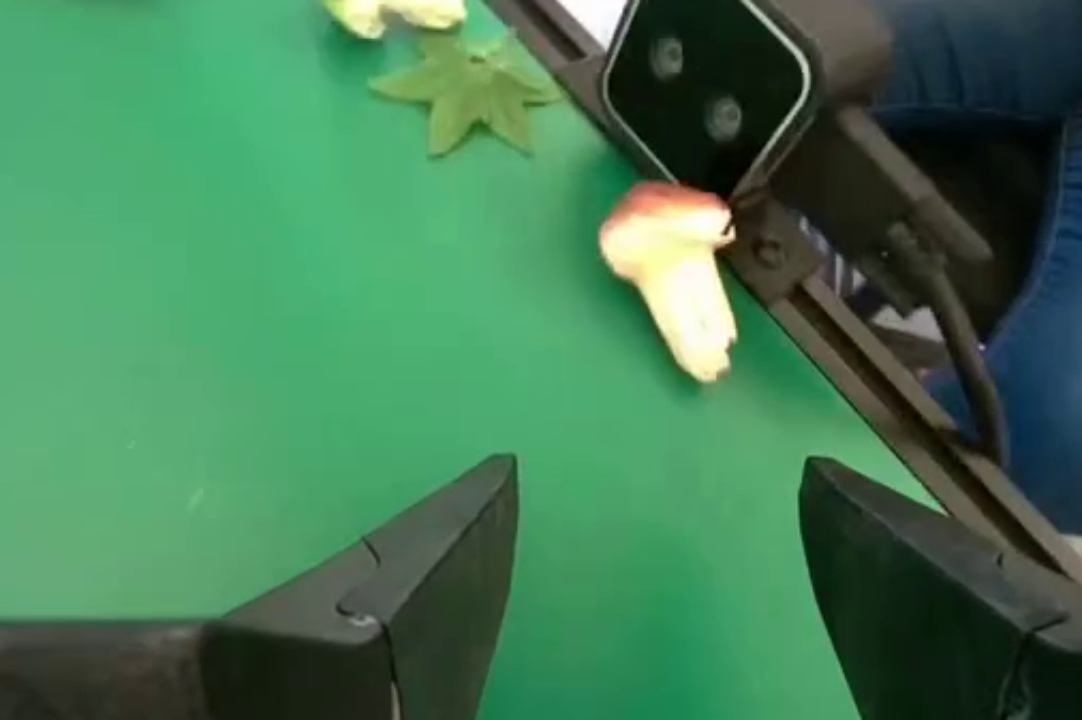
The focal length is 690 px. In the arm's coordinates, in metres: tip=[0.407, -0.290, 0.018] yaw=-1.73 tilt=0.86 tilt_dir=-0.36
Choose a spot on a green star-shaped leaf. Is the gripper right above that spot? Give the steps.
Green star-shaped leaf: pixel (475, 84)
Spot straight below the gripper: (627, 524)
Gap right in the image ≈ -0.038 m
Gap up in the image ≈ 0.101 m
Image right, in the arm's axes = (cos(yaw), sin(yaw)) = (cos(-1.73), sin(-1.73)) = (-0.159, -0.987)
Image up, in the arm's axes = (-sin(yaw), cos(yaw)) = (0.987, -0.159)
Move = gap right × image right + gap up × image up = -0.038 × (-0.159, -0.987) + 0.101 × (0.987, -0.159) = (0.106, 0.021) m
New position = tip + move = (0.407, -0.290) + (0.106, 0.021) = (0.513, -0.269) m
Length of the move = √(0.106² + 0.021²) = 0.108 m
Lined up (within 0.02 m)? 0.108 ≥ 0.02, so no
